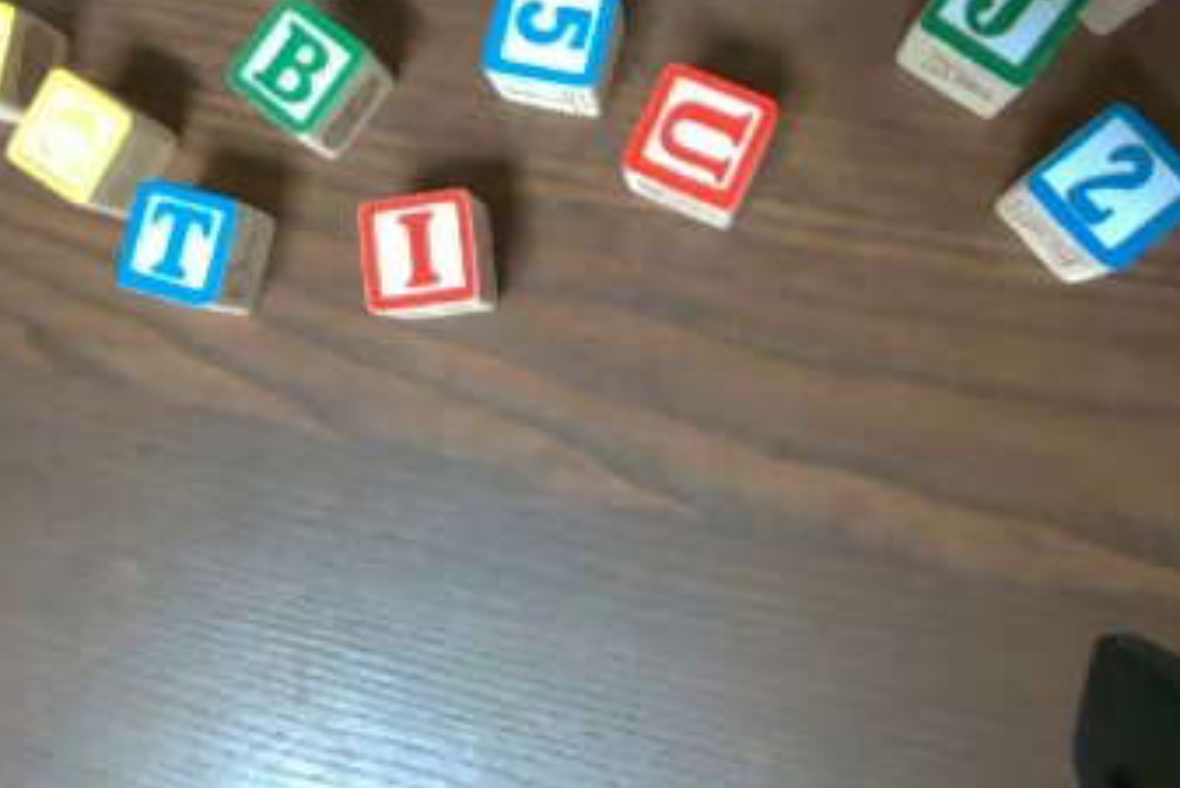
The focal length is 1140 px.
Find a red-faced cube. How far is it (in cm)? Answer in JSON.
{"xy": [709, 124], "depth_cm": 28.1}
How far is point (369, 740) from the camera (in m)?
0.32
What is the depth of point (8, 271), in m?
0.35
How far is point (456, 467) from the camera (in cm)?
32.2
